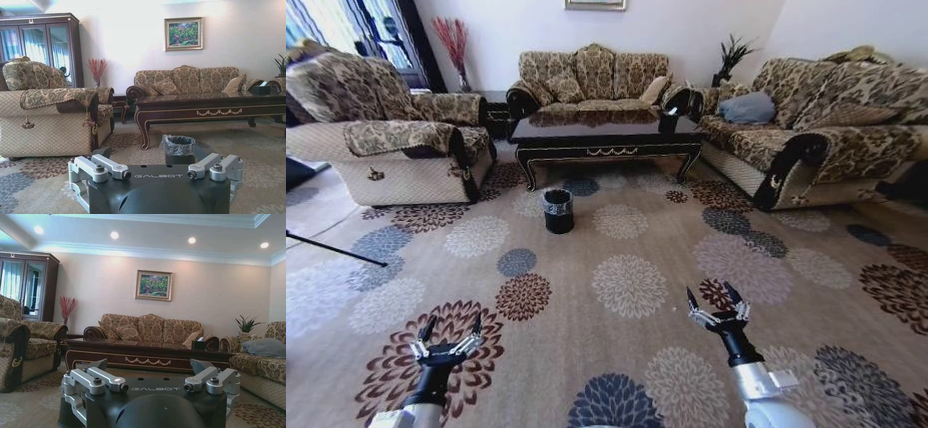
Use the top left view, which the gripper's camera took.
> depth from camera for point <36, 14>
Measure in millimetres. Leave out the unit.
3288
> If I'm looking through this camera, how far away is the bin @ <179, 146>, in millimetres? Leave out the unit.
1178
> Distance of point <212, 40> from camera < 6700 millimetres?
yes
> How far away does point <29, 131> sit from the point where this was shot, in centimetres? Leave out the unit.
162.5
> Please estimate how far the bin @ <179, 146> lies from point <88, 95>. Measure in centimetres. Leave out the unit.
86.3
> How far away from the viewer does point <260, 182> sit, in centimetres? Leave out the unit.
116.2
